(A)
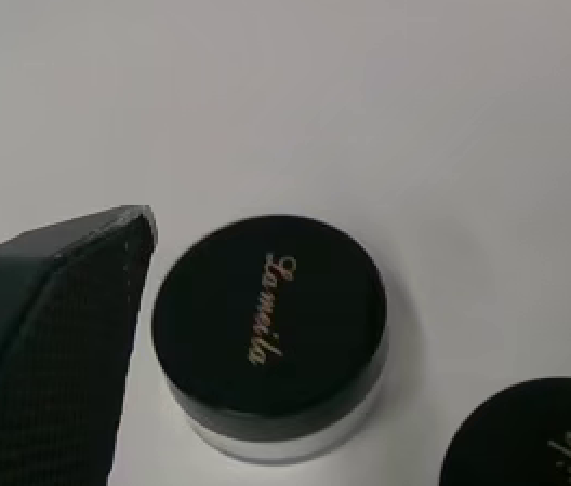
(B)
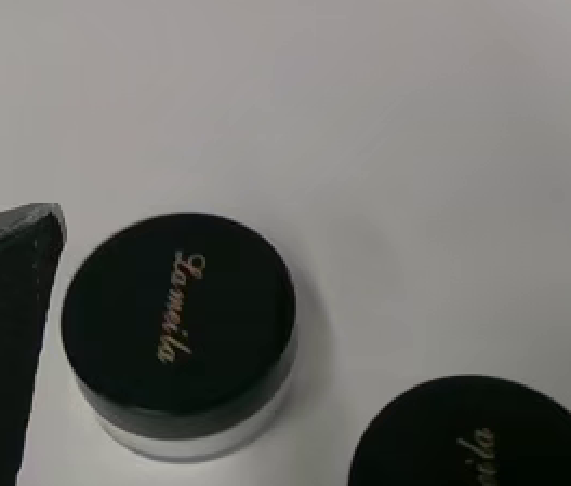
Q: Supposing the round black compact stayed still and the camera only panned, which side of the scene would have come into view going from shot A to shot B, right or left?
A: right
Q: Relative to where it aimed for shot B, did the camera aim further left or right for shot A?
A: left
